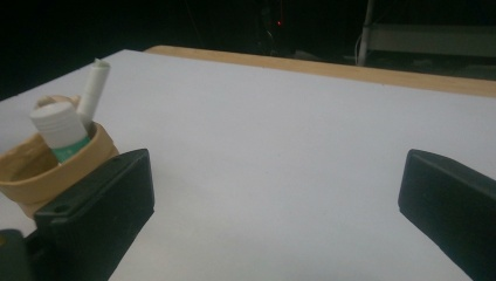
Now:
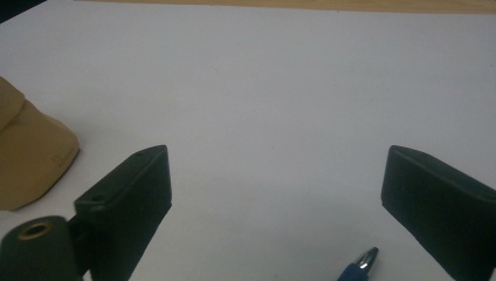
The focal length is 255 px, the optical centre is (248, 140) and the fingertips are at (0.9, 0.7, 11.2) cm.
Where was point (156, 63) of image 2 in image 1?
[211, 116]
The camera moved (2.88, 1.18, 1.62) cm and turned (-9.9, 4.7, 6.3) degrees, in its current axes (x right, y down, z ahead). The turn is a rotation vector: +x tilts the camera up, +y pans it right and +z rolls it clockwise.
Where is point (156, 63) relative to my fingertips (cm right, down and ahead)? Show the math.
Match in image 1: (211, 116)
Lens distortion: small
Corrected for the turn = (211, 116) rotated by (9.9, -4.7, -6.3) degrees = (183, 75)
Disparity in x = 183 - 156 = 27 px
Pixels from centre = 183 - 248 = -65 px
Depth = (focal length · move right - pixels from centre · move ahead) / disparity = (255 · 2.88 - (-65) · 1.62) / 27 = (734.4 - (-105.3)) / 27 = 839.7 / 27 = 31.1 cm
Right of the camera = (x - centre x) · depth / focal length = (156 - 248) · 31.1 / 255 = -11.2 cm
Down from the camera = (y - centre y) · depth / focal length = (63 - 140) · 31.1 / 255 = -9.4 cm
Offset = (right, down, depth) - fingertips = (-11.2, -9.4, 31.1) - (0.9, 0.7, 11.2) = (-12.1, -10.1, 19.9) cm
Would closing now pinch that exact spot? no
